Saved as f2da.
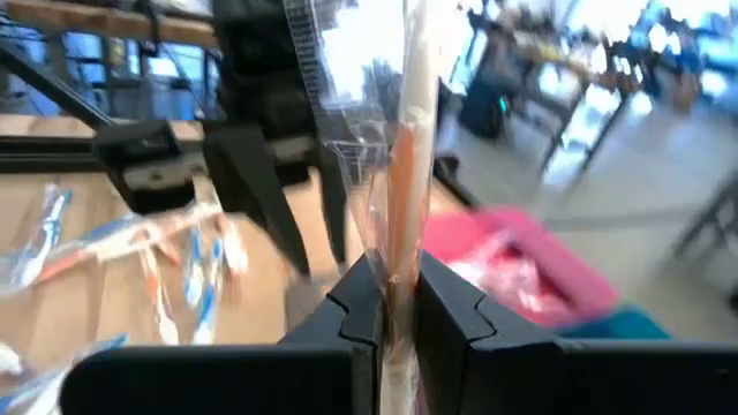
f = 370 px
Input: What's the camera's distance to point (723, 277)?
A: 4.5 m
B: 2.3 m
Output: B
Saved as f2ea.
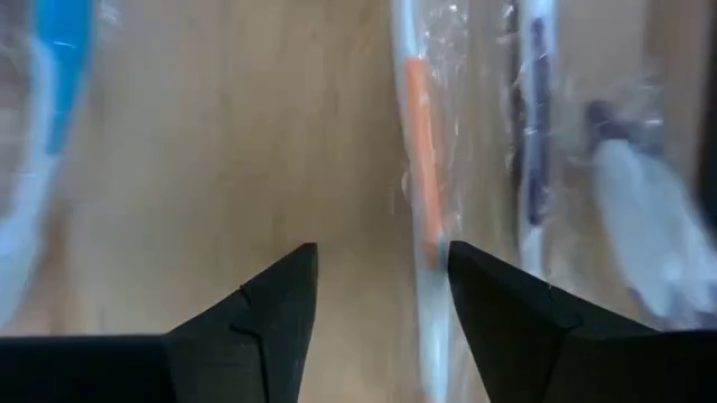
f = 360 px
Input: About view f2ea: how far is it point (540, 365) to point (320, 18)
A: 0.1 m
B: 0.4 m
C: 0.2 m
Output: A
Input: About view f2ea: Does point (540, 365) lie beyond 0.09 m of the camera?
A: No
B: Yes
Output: A
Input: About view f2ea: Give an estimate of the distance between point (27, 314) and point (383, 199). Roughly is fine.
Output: 0.1 m
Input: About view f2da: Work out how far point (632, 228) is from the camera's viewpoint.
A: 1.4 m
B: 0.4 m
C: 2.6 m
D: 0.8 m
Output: C
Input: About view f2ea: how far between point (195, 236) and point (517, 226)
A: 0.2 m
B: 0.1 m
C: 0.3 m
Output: B
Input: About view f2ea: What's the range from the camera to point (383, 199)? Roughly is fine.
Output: 0.1 m
